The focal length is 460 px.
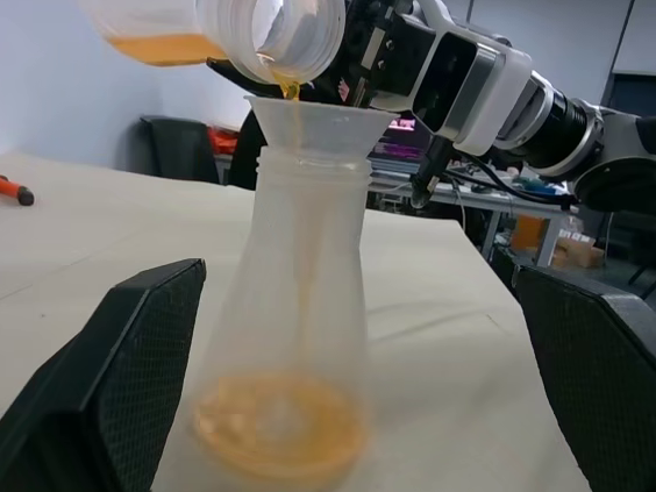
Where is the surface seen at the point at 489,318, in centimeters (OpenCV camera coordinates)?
(14.6, 6.6, 41.6)

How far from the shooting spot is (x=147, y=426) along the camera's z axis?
7.0 centimetres

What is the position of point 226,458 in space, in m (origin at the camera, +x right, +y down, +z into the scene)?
(-0.045, 0.095, 0.203)

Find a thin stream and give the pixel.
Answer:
(292, 87)

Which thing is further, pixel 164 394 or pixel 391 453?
pixel 391 453

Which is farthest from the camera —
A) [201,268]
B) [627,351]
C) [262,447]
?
[262,447]

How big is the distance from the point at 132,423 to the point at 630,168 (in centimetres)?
36.3

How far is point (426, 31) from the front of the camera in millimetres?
215

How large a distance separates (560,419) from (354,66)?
0.597 feet

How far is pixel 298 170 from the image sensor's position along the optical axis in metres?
0.158

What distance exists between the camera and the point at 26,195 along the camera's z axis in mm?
554

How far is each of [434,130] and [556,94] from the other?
0.341ft

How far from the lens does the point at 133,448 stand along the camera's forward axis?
65mm

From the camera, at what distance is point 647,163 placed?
316mm

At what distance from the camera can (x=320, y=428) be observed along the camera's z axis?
229mm

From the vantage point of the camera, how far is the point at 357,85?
8.75 inches

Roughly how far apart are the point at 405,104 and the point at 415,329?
196 millimetres

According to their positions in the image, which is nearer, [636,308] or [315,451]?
[636,308]
